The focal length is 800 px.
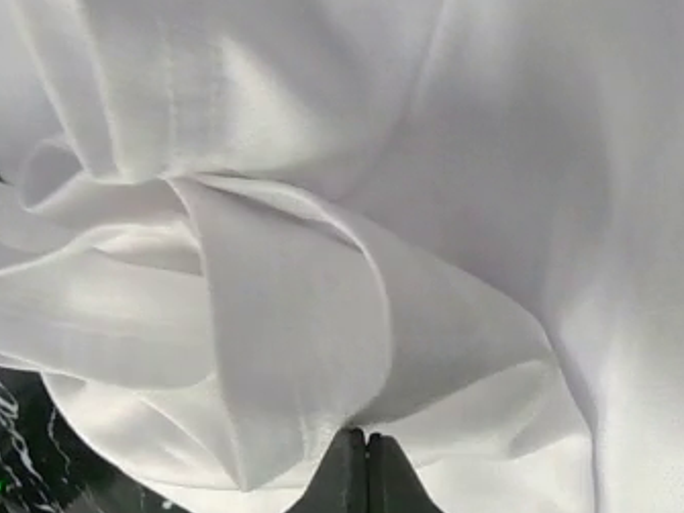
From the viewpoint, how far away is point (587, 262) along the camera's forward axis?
0.503ft

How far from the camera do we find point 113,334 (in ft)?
0.678

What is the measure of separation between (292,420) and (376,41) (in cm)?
7.1

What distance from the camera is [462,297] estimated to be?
0.153 metres

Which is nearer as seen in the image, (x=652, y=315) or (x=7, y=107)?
(x=652, y=315)

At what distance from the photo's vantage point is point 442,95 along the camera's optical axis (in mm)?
150

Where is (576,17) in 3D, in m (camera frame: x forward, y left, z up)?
(0.131, -0.038, 0.038)

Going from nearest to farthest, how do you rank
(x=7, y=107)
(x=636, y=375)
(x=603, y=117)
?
(x=603, y=117)
(x=636, y=375)
(x=7, y=107)

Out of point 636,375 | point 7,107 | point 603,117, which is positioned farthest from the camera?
point 7,107

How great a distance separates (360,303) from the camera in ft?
0.505

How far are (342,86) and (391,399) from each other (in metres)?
0.058

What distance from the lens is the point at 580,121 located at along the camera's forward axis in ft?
0.458

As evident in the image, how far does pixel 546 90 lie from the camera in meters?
0.140

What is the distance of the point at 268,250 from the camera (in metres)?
0.156

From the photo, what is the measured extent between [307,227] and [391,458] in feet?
0.172

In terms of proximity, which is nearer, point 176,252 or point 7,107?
point 176,252

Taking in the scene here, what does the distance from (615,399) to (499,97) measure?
6.7 centimetres

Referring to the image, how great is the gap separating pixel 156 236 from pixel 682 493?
13.0cm

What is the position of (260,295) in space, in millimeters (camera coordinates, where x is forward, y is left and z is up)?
(154, 16, -8)

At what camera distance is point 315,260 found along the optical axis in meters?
0.156

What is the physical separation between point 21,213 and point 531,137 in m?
0.127

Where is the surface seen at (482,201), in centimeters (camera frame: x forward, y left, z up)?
(15.9, -2.8, 1.1)

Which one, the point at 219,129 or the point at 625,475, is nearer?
the point at 219,129
